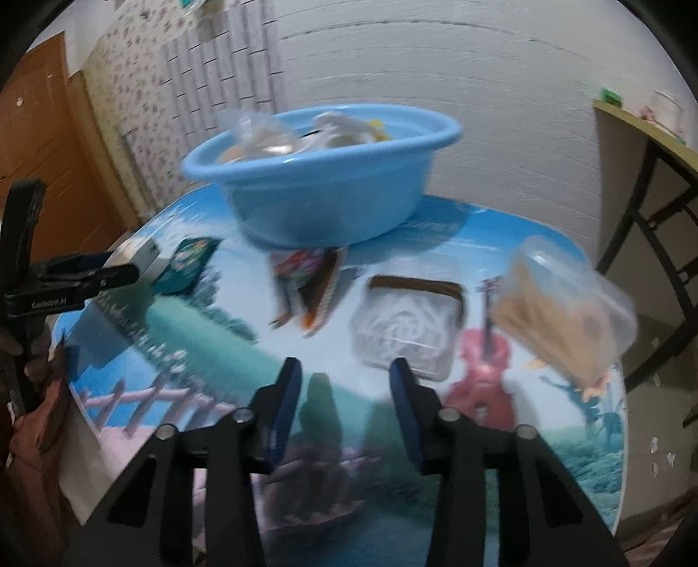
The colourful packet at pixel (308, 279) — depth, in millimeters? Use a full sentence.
Relative to the camera, the colourful packet at pixel (308, 279) sits at a depth of 161 mm.
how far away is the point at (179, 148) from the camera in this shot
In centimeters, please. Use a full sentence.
The point at (179, 148) lies at roughly 95.1 cm from the camera.
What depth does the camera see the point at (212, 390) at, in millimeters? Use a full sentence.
Seen from the camera, the point at (212, 390) lies at a depth of 141 mm.
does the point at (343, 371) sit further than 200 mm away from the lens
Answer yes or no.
No.
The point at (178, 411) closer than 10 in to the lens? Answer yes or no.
Yes.
